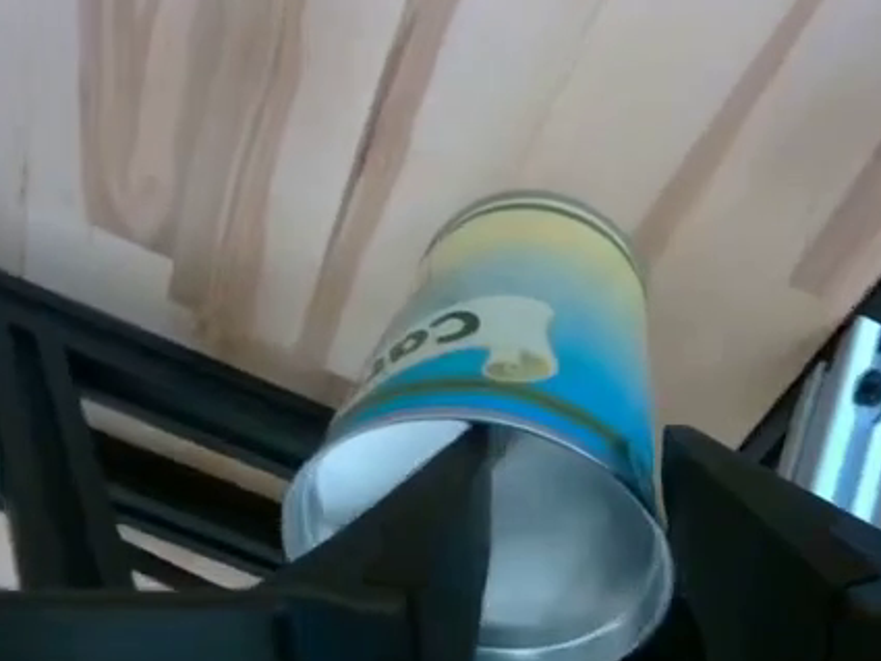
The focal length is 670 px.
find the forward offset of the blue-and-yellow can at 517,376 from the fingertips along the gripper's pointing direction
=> 1.0 centimetres
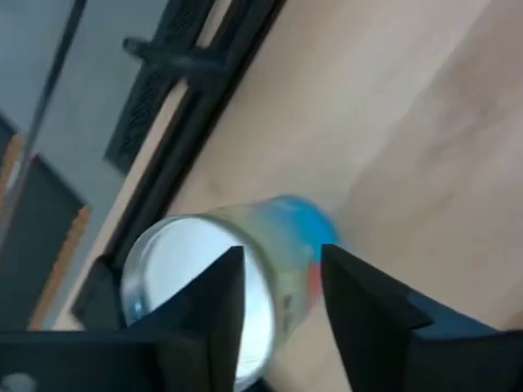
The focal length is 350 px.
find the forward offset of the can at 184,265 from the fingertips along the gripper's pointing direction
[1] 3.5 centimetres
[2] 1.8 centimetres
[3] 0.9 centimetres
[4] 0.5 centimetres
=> 1
